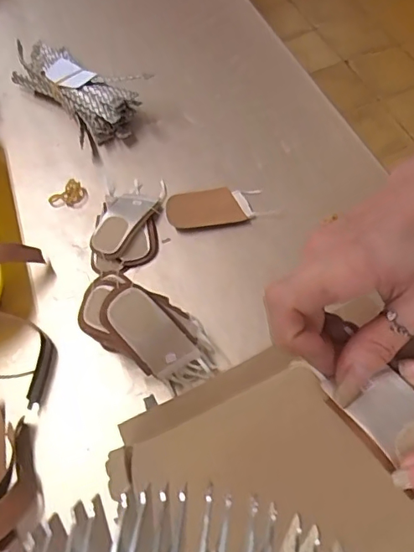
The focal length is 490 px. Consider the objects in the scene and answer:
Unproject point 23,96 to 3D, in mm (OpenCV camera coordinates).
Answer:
(-206, -202, 537)

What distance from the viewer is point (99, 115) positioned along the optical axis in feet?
1.552

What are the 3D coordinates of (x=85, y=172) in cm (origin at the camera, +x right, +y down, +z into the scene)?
(-12.0, -10.3, 48.1)

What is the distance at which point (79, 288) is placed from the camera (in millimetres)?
428

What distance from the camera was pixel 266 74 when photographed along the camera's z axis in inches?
20.40

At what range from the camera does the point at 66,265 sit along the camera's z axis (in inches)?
17.17

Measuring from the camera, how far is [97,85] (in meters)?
0.483

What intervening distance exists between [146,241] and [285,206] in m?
0.126

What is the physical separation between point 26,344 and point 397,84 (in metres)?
1.547

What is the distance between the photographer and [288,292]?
8.68 inches

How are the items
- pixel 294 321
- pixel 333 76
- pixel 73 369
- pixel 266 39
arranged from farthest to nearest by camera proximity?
pixel 333 76 → pixel 266 39 → pixel 73 369 → pixel 294 321

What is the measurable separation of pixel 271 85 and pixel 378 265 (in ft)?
1.150

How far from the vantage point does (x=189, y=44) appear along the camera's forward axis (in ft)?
1.796

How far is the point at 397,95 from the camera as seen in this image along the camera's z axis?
1.390m

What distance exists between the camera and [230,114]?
1.618 feet

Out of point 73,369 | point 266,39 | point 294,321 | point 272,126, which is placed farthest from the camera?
point 266,39

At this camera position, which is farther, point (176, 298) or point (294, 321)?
point (176, 298)

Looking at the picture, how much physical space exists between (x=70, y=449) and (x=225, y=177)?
25.3 centimetres

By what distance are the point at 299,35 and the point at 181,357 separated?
60.98 inches

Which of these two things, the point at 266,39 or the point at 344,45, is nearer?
the point at 266,39

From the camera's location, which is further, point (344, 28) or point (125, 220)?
point (344, 28)

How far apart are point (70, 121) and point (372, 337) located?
0.386 m

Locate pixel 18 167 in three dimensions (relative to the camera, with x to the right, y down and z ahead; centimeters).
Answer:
(-18.8, -10.9, 48.6)
